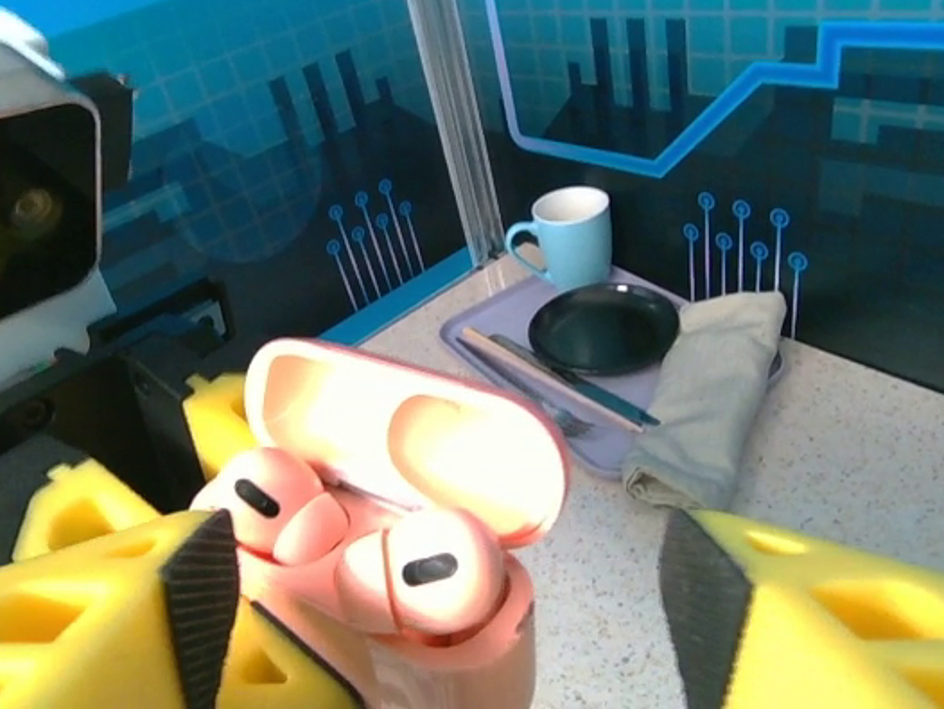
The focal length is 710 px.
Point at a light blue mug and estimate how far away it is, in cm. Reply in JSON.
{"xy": [569, 225], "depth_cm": 74.1}
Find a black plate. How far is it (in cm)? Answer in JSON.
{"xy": [602, 331], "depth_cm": 72.5}
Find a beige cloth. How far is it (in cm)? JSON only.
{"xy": [681, 465], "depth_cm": 53.5}
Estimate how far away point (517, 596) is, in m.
0.092
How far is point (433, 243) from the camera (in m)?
0.957
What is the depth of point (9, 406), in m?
0.131
